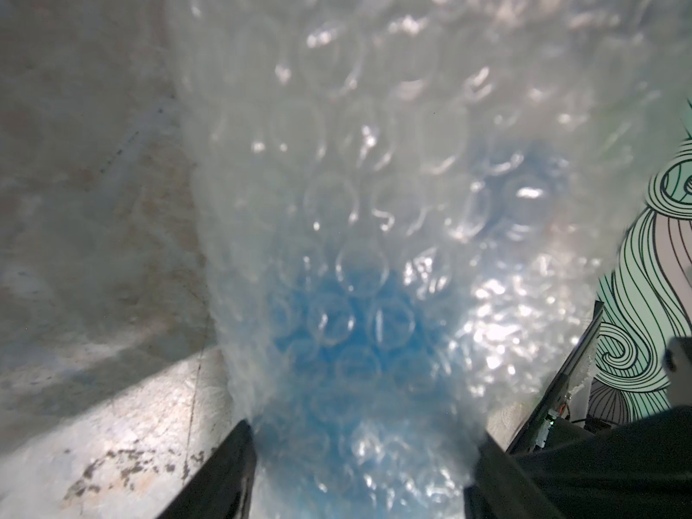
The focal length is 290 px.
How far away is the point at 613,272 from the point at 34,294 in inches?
29.23

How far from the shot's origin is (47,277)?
88 mm

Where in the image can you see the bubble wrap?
(372, 134)

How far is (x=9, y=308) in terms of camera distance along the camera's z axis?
8.4 cm

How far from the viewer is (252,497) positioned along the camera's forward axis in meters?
0.088

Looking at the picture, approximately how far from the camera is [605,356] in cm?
58.6

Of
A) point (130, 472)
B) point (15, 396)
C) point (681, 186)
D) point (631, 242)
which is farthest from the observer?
point (631, 242)

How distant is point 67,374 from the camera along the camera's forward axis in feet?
0.307

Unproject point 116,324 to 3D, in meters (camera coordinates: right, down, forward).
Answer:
(-0.076, 0.020, 0.099)

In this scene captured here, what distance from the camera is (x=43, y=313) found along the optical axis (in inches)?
3.48

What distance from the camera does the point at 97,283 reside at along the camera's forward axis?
9.4cm

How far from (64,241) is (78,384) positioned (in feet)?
0.142

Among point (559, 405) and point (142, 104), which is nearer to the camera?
point (142, 104)

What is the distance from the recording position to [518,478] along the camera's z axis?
6.6 centimetres

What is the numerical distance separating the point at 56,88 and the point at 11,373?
77 mm

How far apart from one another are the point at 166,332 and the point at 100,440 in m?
0.039

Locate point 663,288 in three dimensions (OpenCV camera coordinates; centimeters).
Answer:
(55.7, 4.8, 48.9)
